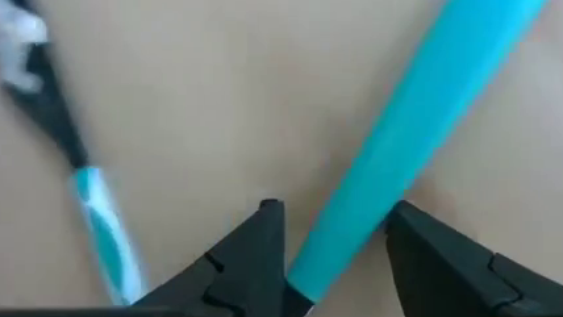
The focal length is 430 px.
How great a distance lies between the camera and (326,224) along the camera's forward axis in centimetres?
10.1

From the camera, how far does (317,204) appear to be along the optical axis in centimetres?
10.6

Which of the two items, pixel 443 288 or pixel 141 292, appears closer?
pixel 443 288

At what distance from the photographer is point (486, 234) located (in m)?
0.100

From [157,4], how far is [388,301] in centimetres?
9.7

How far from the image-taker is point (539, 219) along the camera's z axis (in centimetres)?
9.9

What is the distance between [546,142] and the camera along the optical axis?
9.9 centimetres

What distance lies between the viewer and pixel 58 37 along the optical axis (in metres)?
0.118

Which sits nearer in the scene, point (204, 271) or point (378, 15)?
point (204, 271)

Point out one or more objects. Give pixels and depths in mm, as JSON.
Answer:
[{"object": "turquoise handle", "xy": [441, 87], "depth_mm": 94}]

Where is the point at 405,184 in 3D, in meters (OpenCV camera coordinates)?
(0.029, 0.006, 0.099)

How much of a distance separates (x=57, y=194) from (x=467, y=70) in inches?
4.22

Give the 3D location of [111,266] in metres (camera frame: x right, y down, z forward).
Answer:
(-0.043, 0.028, 0.112)

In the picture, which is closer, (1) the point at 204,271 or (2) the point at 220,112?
(1) the point at 204,271

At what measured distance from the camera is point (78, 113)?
11.6 cm

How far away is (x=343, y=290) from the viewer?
0.343 ft

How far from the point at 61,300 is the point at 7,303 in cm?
1.5

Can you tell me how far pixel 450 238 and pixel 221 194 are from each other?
0.184 ft
